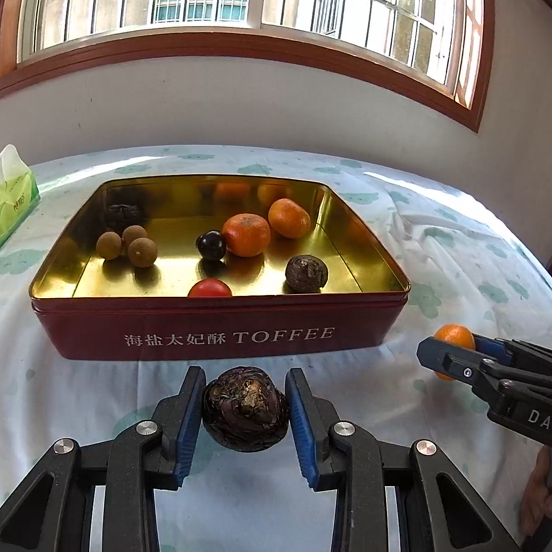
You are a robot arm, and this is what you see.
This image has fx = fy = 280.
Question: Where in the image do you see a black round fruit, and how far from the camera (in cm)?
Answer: column 210, row 246, 22.3 cm

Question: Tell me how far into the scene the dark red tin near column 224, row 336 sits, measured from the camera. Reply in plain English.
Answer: By my estimate, the dark red tin near column 224, row 336 is 15.2 cm from the camera.

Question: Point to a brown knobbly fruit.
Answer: column 306, row 274

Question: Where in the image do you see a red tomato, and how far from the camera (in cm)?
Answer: column 210, row 289, 17.4 cm

